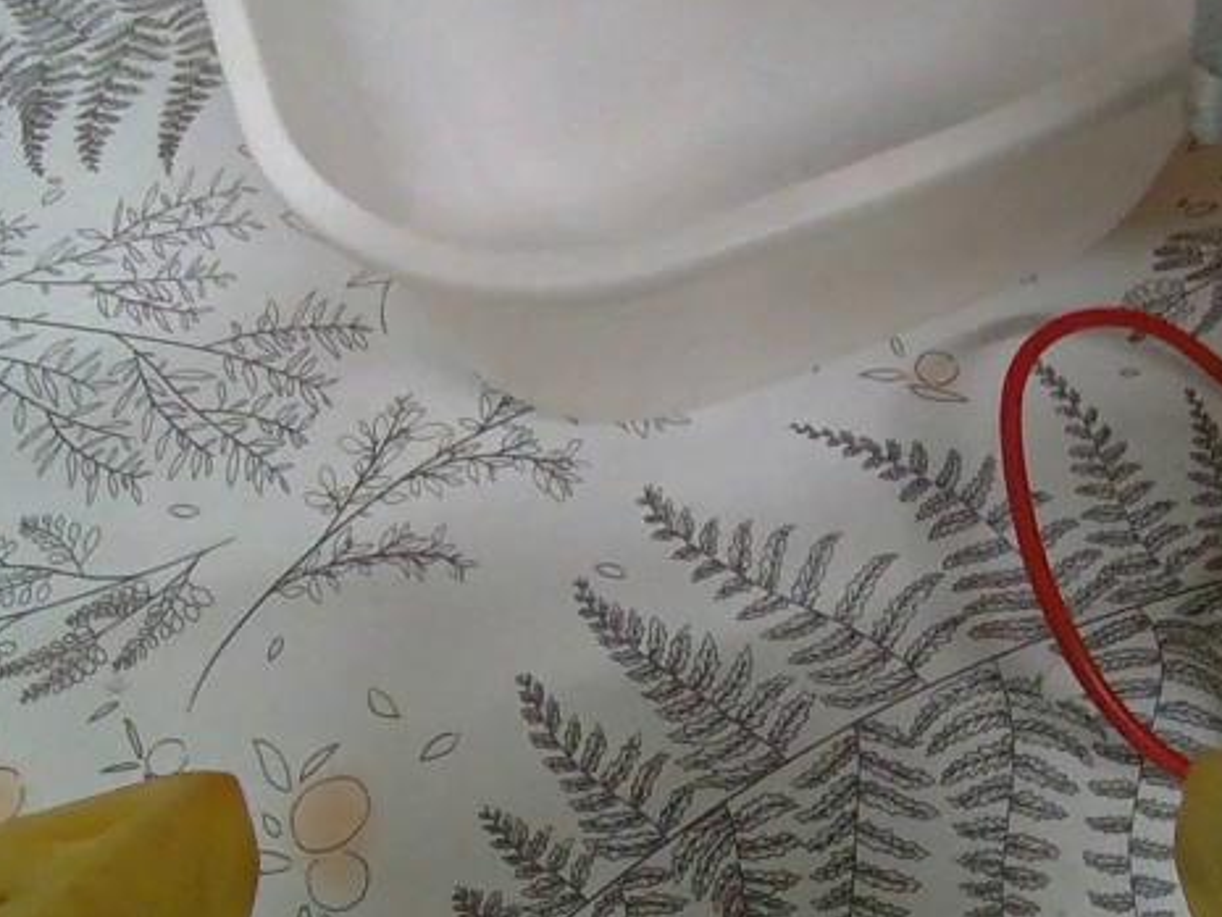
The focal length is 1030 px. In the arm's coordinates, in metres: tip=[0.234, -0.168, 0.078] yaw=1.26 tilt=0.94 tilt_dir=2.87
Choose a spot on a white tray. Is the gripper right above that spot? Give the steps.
White tray: pixel (716, 95)
Spot straight below the gripper: (737, 875)
Error right in the picture ≈ 0.001 m
Error up in the picture ≈ 0.148 m
Picture right, in the arm's axes = (cos(yaw), sin(yaw)) = (cos(1.26), sin(1.26)) = (0.306, 0.952)
Picture up, in the arm's axes = (-sin(yaw), cos(yaw)) = (-0.952, 0.306)
Move = error right * picture right + error up * picture up = 0.001 * (0.306, 0.952) + 0.148 * (-0.952, 0.306) = (-0.141, 0.046) m
New position = tip + move = (0.234, -0.168) + (-0.141, 0.046) = (0.093, -0.122) m
Distance to move = sqrt((-0.141)^2 + 0.046^2) = 0.148 m
Lined up (within 0.02 m)? 0.148 >= 0.02, so no
